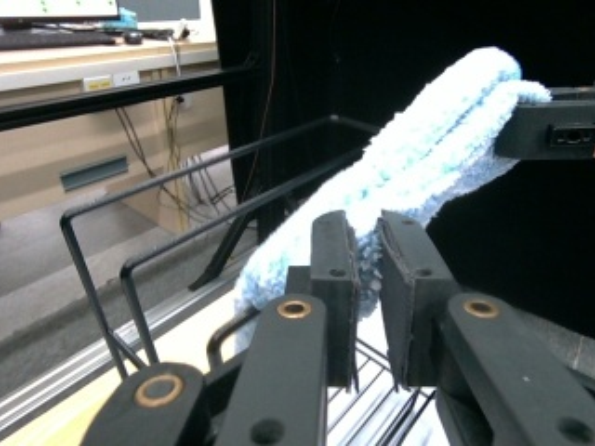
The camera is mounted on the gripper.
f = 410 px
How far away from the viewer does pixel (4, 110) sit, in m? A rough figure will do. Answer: About 0.81m.
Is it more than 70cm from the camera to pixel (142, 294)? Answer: yes
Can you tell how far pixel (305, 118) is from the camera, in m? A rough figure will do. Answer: Approximately 1.39m.
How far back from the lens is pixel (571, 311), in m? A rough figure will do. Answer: About 1.17m.
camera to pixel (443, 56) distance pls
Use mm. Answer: Estimated at 1058mm.
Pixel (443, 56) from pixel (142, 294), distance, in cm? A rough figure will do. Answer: Just about 120cm.
